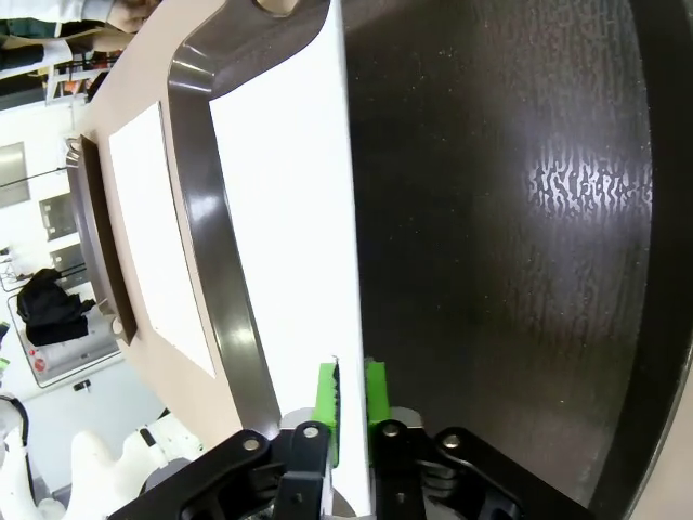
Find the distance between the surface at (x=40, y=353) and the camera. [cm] 339.9 centimetres from the camera.
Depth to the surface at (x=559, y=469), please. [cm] Estimated at 13.7 centimetres.
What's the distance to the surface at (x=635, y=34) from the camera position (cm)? It's roughly 7.9 centimetres from the lens.
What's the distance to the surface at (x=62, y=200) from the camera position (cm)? 332.6 centimetres or so.
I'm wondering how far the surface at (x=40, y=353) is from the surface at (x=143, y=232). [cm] It's about 453.2 centimetres.
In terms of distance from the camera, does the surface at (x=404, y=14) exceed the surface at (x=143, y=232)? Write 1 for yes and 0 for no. 0
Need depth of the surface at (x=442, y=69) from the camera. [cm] Roughly 12.9 centimetres.
